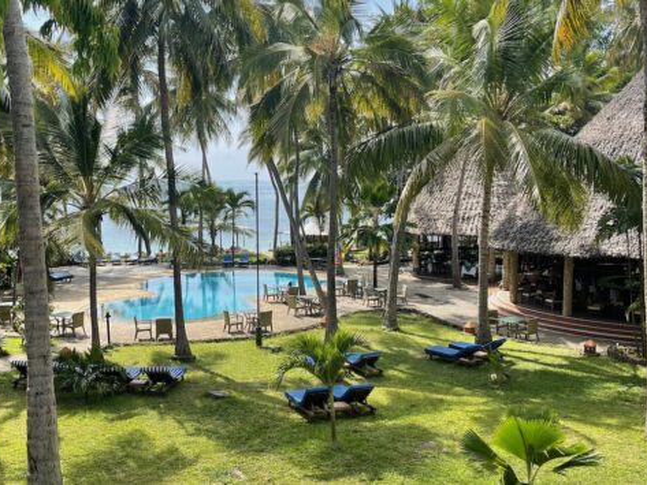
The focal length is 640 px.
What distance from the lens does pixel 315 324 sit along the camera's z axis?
20043 mm

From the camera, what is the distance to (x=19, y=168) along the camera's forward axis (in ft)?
19.5

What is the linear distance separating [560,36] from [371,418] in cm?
670

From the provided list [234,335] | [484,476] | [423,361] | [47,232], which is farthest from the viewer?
[234,335]

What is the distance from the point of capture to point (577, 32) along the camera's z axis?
984 centimetres

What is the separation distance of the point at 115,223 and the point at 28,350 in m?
8.13

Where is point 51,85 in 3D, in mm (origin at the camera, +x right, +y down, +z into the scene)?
(-6282, -3630, 14538)

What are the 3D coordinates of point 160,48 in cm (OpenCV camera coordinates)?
(-362, -431, 1411)

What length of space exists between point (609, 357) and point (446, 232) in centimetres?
984

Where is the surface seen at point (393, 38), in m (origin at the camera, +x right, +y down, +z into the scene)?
(1.57, -4.62, 14.68)

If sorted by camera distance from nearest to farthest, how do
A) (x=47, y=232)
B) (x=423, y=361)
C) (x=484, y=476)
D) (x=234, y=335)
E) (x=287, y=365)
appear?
(x=484, y=476) → (x=287, y=365) → (x=47, y=232) → (x=423, y=361) → (x=234, y=335)

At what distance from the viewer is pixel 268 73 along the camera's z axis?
15.0 metres

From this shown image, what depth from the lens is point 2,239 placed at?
12078mm

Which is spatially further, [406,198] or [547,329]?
[547,329]

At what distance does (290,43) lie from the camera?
54.1 ft

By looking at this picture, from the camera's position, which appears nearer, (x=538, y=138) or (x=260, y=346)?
(x=538, y=138)

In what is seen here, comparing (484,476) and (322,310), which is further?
(322,310)

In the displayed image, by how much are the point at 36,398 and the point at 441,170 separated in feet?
34.6

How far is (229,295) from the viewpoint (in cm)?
2865

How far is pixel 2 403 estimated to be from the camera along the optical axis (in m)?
11.8

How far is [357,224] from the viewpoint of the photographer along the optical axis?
2522cm

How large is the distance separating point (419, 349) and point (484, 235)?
348 cm

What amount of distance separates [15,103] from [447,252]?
85.1 feet
